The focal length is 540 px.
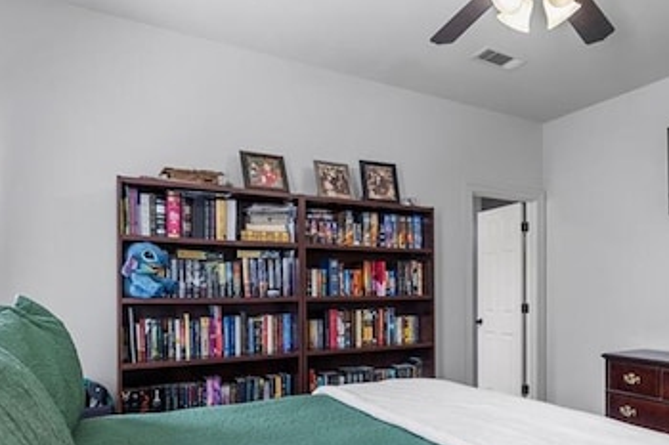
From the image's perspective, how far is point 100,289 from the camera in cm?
318

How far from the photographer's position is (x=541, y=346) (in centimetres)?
423

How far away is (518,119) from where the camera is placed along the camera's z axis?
176 inches

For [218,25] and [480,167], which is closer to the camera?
[218,25]

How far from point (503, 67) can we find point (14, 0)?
2.72m

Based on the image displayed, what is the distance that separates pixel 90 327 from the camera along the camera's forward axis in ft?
10.2

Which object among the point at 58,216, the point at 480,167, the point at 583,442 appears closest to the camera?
the point at 583,442

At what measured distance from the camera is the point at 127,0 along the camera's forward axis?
3206 mm

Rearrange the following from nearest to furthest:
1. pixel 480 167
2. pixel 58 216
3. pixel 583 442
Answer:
pixel 583 442 → pixel 58 216 → pixel 480 167

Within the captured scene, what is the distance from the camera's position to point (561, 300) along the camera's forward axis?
13.7 ft

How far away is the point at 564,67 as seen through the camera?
3473 millimetres

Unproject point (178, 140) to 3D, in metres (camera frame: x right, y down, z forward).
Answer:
(-0.86, -0.45, 3.44)

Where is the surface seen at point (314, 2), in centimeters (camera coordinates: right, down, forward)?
(-7, -111, 301)

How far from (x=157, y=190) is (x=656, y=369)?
10.0 feet

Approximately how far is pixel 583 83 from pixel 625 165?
0.68m

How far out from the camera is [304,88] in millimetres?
3783

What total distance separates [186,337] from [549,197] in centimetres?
309

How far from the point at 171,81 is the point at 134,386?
1.75 meters

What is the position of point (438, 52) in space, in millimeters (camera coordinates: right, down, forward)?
(674, -1044, 3436)

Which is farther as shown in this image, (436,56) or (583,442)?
(436,56)

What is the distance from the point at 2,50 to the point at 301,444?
8.84 ft

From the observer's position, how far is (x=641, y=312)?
3.48 metres

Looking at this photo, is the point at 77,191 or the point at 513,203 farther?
the point at 513,203
